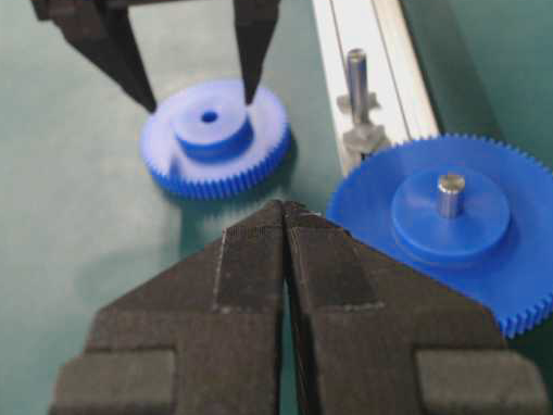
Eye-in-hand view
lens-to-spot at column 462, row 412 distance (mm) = 77
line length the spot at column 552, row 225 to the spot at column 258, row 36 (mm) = 171
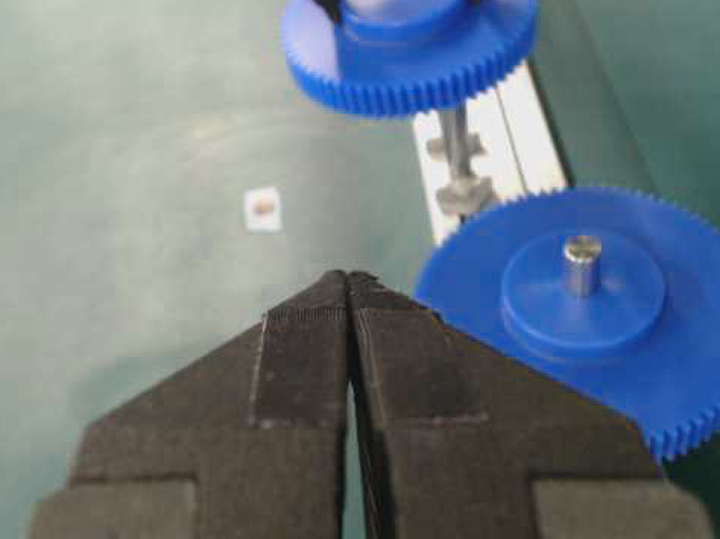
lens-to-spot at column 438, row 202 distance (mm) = 432
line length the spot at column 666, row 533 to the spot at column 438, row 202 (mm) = 358
